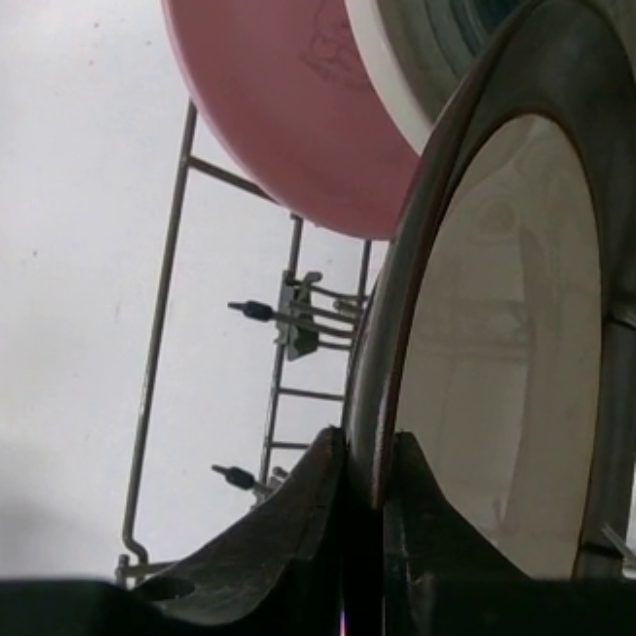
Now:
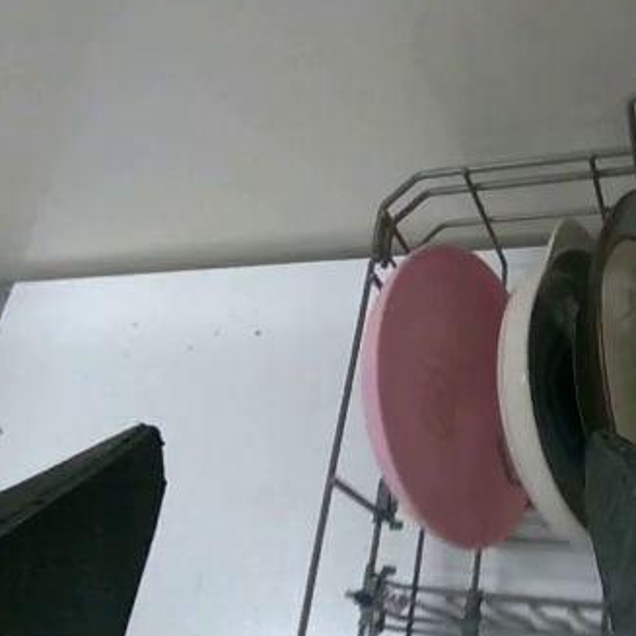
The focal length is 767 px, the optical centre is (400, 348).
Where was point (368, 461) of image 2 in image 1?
hidden
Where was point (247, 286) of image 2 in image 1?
out of view
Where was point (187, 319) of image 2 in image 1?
[144, 9]
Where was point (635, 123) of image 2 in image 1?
out of view
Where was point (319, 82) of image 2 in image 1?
out of view
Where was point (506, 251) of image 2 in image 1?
out of view
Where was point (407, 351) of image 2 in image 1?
out of view
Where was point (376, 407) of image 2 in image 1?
[174, 33]
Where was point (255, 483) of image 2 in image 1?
[217, 192]
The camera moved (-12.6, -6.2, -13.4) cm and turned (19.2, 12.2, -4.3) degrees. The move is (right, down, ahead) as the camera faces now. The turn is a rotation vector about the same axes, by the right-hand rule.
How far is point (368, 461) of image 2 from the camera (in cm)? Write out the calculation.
In image 1: hidden, so can't triangulate
Depth: about 64.0 cm
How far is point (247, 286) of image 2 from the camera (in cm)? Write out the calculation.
In image 1: out of view, so can't triangulate
Depth: about 77.6 cm
